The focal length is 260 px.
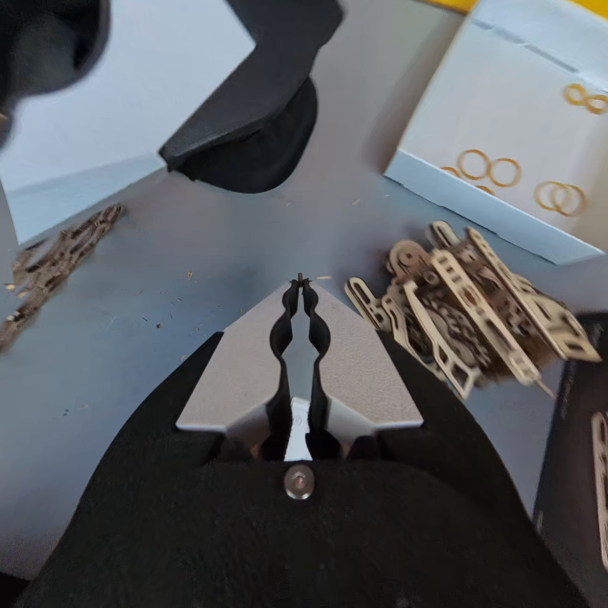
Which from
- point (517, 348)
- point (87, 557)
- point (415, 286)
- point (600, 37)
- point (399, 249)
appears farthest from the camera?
point (600, 37)

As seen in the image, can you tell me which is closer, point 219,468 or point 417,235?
point 219,468

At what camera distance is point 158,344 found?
20.2 centimetres

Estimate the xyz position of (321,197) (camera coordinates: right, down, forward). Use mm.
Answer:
(15, -92, 219)

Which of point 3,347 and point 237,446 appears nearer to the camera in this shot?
point 237,446

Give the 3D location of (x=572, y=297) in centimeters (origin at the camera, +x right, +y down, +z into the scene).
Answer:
(22.5, -0.5, 21.3)

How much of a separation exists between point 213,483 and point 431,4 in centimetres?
39.9

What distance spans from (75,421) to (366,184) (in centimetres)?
29.9

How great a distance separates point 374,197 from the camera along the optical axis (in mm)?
220

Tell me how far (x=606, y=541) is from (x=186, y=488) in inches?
9.61

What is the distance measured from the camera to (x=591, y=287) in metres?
0.215

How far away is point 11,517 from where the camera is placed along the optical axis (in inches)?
7.23

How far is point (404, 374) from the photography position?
0.078 metres

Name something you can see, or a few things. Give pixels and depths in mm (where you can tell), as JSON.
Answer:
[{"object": "dark peg", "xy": [300, 277]}, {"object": "scrap sheet", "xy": [56, 260], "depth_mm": 158}, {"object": "wooden model", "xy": [460, 306], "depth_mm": 138}]

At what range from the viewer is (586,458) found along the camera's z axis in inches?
6.71

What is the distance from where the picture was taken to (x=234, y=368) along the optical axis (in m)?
0.080

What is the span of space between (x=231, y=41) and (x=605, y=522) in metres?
0.292

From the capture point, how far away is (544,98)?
0.765ft
